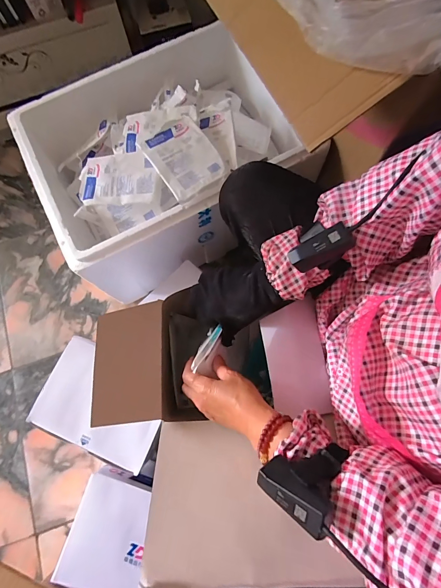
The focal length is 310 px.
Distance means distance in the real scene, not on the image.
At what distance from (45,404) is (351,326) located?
0.592 metres

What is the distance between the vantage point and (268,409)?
1.233ft

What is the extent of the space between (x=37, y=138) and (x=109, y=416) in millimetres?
661

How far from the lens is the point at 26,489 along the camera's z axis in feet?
2.461

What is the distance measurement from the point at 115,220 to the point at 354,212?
476 millimetres

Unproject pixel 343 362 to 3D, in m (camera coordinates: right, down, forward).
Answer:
(0.162, 0.090, 0.403)

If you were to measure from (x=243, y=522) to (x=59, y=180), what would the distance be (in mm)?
758

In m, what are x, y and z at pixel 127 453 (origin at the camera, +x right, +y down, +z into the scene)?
(-0.183, 0.315, 0.605)

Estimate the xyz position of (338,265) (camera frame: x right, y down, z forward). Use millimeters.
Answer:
(150, -37, 391)

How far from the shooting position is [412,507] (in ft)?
0.846

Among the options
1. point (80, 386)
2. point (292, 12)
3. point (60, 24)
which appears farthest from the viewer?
point (60, 24)

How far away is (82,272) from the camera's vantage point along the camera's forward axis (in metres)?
0.593

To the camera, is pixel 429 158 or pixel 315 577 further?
pixel 315 577

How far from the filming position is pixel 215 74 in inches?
31.19

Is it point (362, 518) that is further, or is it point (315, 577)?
point (315, 577)

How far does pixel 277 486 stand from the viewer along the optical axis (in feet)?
0.943

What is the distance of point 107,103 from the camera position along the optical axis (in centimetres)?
74.7

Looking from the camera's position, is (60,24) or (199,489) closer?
(199,489)

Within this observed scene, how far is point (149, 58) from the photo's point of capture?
0.705 meters

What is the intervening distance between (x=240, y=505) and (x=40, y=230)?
0.919m

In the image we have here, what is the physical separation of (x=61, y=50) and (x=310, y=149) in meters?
0.792

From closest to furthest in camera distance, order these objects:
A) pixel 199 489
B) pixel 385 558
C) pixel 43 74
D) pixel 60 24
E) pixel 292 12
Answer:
pixel 385 558 < pixel 199 489 < pixel 292 12 < pixel 60 24 < pixel 43 74

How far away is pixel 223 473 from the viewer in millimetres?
374
